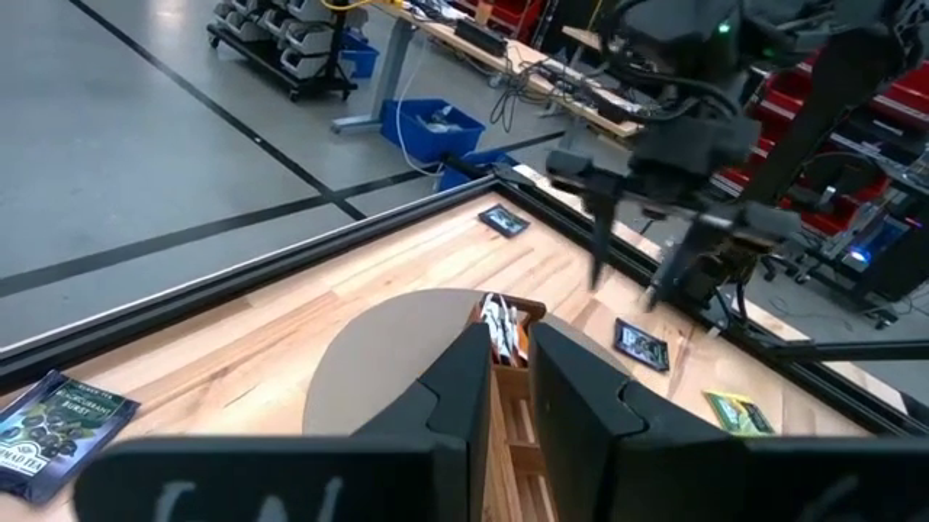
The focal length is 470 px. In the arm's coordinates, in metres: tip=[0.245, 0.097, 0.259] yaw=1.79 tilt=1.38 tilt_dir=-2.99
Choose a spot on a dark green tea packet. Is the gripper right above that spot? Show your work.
Dark green tea packet: at (66, 418)
Spot straight below the gripper: below the picture
Gap right in the picture ~ -0.197 m
Gap up in the picture ~ 0.123 m
Picture right, in the arm's axes = (cos(yaw), sin(yaw)) = (cos(1.79), sin(1.79)) = (-0.217, 0.976)
Picture up, in the arm's axes = (-sin(yaw), cos(yaw)) = (-0.976, -0.217)
Move = gap right * picture right + gap up * picture up = -0.197 * (-0.217, 0.976) + 0.123 * (-0.976, -0.217) = (-0.077, -0.219) m
Goal = tip + move = (0.245, 0.097) + (-0.077, -0.219) = (0.168, -0.122) m
Distance to move = sqrt((-0.077)**2 + (-0.219)**2) = 0.232 m
Lined up (within 0.02 m)? 0.232 >= 0.02, so no
